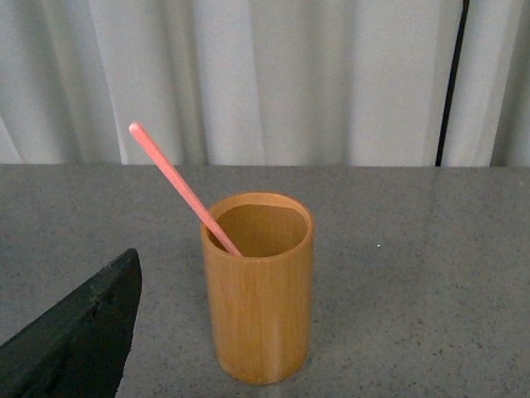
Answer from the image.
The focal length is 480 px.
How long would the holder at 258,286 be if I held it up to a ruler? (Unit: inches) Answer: 5.8 inches
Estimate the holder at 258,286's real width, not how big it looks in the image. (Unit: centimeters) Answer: 7.5 centimeters
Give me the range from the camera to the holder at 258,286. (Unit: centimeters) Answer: 32.1 centimeters
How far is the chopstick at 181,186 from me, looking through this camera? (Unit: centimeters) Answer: 32.1 centimeters
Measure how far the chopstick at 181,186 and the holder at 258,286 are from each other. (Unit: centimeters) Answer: 8.5 centimeters
